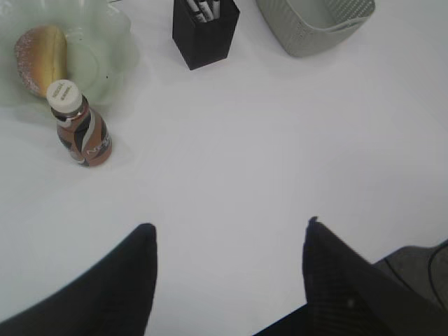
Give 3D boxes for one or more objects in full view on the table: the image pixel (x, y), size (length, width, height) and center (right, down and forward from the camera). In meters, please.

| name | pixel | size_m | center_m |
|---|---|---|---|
| brown plastic bottle | [80, 128] | [0.047, 0.044, 0.167] | [-0.168, -0.039, 0.420] |

